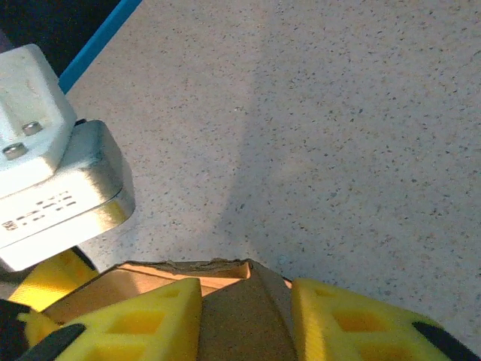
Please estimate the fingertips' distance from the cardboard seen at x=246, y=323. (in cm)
0.9
